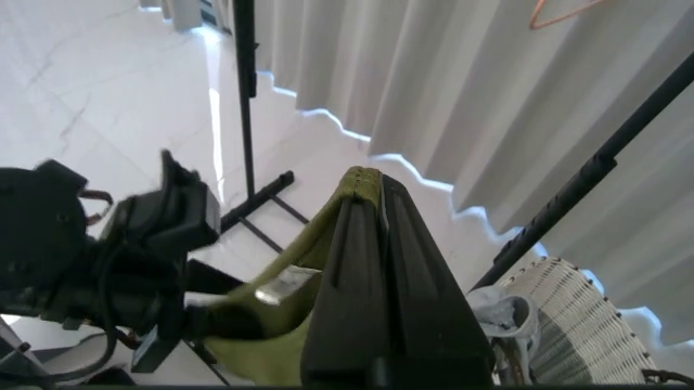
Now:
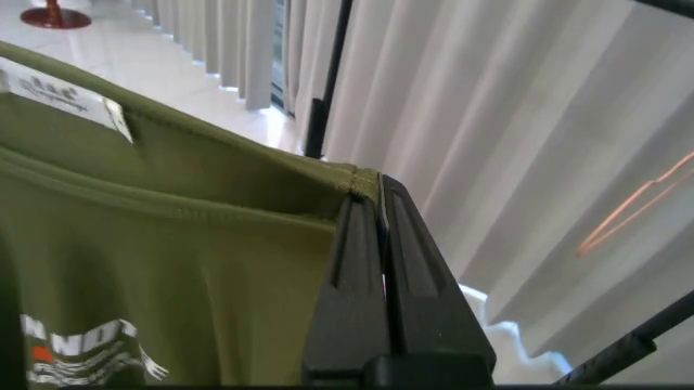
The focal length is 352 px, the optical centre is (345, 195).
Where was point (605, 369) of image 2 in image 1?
[569, 200]
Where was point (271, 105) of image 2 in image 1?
[203, 23]
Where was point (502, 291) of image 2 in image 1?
[466, 179]
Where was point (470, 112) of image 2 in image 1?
out of view
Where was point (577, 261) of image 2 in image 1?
[536, 132]
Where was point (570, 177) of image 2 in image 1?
[526, 42]
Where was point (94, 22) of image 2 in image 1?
out of view
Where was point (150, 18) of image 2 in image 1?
out of view
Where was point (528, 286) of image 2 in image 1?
[491, 167]
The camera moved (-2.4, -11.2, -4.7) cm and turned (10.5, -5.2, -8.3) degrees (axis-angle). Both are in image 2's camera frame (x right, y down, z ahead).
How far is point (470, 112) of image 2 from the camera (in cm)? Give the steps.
In image 1: out of view, so can't triangulate
Depth ≈ 117.6 cm
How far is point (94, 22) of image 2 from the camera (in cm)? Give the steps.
In image 1: out of view, so can't triangulate
Depth ≈ 259.3 cm
